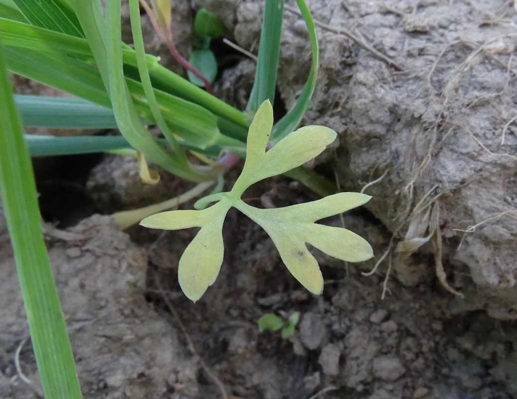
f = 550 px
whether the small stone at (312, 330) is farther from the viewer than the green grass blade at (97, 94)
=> Yep.
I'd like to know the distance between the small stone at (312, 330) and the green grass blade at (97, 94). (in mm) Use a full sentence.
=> The distance separating the small stone at (312, 330) and the green grass blade at (97, 94) is roughly 74mm.
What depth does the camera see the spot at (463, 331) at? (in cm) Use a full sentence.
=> The camera sees the spot at (463, 331) at a depth of 12.9cm.
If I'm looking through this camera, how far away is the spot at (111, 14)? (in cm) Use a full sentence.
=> The range from the camera to the spot at (111, 14) is 8.9cm.
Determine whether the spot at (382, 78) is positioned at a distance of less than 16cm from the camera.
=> Yep.
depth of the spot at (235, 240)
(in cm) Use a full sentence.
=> The spot at (235, 240) lies at roughly 14.9cm from the camera.
